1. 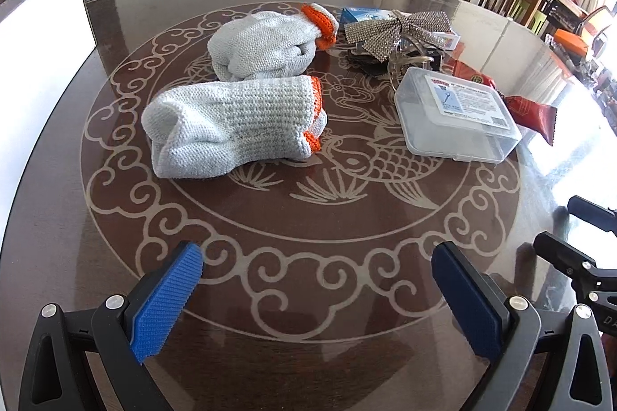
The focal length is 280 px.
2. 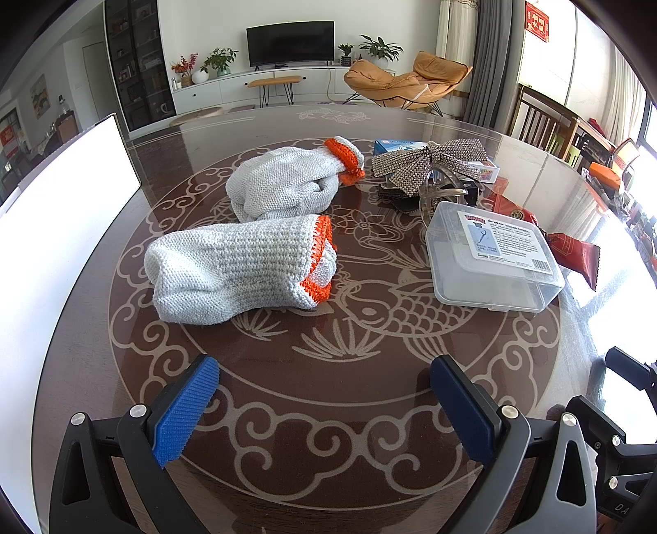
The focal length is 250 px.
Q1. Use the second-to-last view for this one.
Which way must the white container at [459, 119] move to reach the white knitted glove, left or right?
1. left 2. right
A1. 1

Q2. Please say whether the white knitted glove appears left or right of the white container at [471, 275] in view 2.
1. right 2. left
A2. 2

